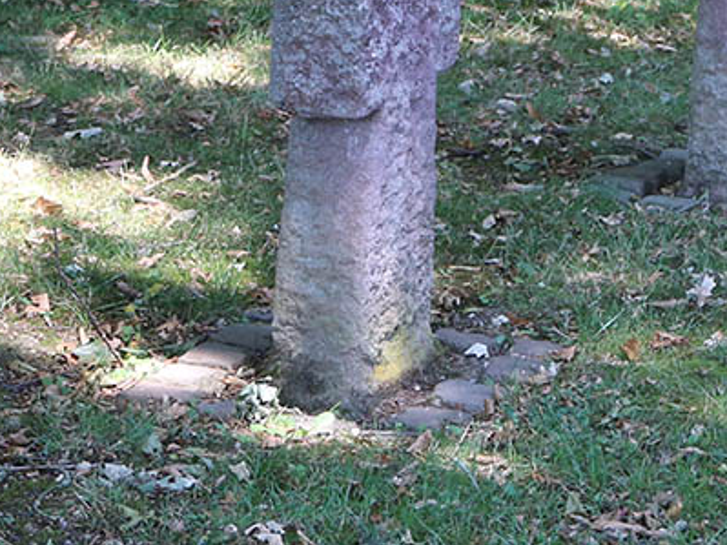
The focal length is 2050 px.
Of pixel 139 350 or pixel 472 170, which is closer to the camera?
pixel 139 350

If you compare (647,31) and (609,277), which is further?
(647,31)

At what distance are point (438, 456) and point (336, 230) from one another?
2.27 ft

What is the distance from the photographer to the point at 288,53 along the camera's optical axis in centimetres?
534

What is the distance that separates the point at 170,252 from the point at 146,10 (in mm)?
2797

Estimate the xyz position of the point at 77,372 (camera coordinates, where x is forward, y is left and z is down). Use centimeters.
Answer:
(582, 82, 29)

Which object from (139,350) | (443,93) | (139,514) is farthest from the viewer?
(443,93)

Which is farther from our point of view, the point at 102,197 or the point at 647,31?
the point at 647,31

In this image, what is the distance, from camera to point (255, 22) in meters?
9.07

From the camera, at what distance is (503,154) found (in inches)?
308

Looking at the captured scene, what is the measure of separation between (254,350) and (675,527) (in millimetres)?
1551

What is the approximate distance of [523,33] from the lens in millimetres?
9213

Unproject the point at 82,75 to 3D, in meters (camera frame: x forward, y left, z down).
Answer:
(8.33, 1.15, -0.81)

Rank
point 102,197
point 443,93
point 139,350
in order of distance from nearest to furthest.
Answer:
point 139,350 < point 102,197 < point 443,93

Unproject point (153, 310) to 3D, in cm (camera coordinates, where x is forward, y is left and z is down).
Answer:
(629, 65, 12)

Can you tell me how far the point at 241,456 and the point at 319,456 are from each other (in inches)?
7.9

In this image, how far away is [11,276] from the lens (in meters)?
6.33

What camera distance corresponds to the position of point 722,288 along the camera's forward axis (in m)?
6.42

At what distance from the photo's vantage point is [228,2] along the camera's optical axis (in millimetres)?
9321

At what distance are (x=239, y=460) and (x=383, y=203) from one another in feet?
2.72

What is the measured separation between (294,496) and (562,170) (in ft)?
9.64

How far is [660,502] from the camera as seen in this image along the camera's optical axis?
5058mm

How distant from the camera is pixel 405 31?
5461 millimetres
